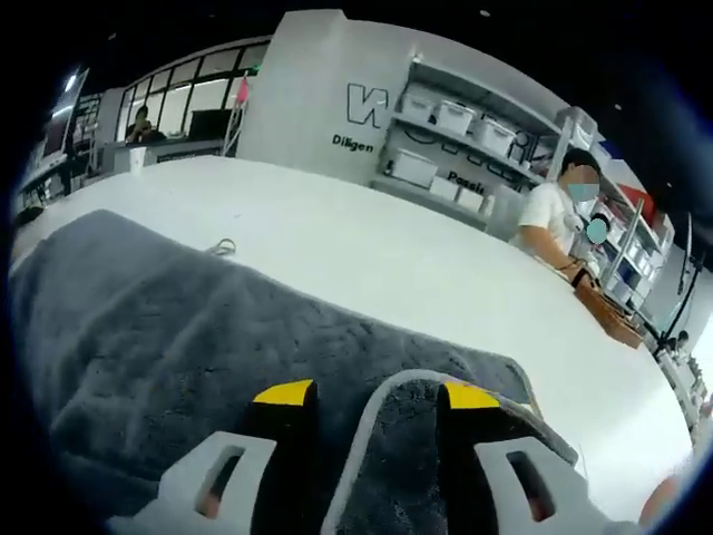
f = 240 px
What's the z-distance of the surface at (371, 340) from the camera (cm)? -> 18.4
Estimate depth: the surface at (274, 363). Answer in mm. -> 137
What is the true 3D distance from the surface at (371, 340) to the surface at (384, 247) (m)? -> 0.218
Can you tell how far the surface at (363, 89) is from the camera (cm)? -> 190.3
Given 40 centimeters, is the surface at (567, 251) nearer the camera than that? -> no
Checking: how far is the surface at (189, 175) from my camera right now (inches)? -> 18.9
